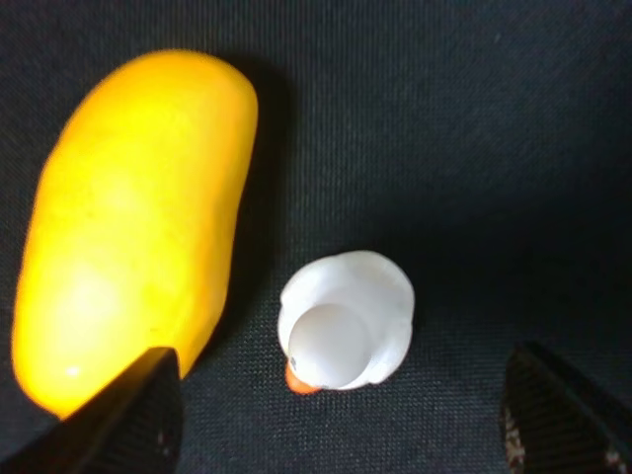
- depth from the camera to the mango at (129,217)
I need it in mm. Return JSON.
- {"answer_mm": 167}
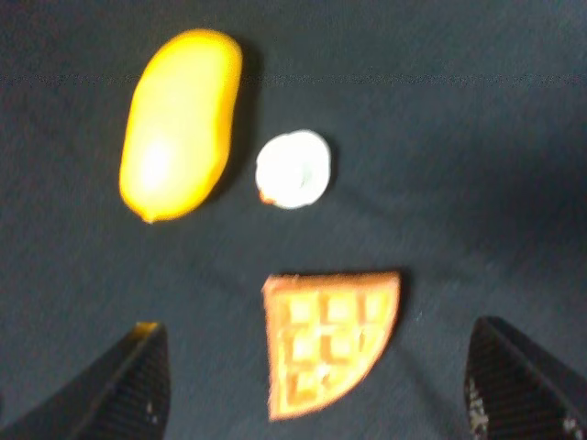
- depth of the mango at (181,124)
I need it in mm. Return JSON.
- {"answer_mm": 318}
